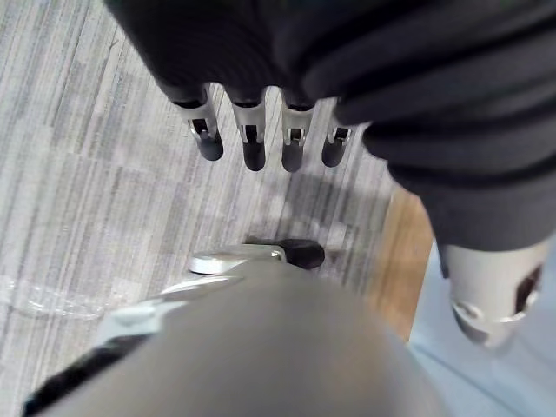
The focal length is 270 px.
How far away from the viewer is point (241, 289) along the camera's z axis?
0.183 meters

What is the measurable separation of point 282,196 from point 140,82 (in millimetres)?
363

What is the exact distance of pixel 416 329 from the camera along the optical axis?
45.8 centimetres

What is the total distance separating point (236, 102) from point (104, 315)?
60.1 cm

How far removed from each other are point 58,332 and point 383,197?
72.0 centimetres

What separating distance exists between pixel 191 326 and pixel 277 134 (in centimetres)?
49.0

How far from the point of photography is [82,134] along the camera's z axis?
534 mm

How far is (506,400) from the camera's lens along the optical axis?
0.274 meters

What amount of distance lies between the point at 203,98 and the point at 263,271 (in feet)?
0.523

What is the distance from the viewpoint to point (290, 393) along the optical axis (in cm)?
11.2

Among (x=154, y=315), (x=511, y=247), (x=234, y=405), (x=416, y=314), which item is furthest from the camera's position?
(x=416, y=314)

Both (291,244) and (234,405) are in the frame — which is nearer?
(234,405)

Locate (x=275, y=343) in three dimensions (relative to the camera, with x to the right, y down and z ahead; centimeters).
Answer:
(-0.4, 5.9, 13.3)

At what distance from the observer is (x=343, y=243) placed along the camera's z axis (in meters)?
0.578

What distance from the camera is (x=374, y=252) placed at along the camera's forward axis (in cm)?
58.2

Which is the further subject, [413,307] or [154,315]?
[413,307]

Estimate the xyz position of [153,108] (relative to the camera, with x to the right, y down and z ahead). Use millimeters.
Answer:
(-261, -232, 543)

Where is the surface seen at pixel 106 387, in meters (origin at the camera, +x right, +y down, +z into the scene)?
(-0.071, 0.065, 0.107)

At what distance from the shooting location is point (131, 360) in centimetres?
11.7

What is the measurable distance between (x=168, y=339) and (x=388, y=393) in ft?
0.393

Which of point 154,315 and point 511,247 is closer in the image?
point 511,247

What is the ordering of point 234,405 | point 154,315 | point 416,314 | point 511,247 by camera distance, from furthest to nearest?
point 416,314, point 154,315, point 234,405, point 511,247

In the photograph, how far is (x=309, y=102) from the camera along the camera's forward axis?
0.375 ft
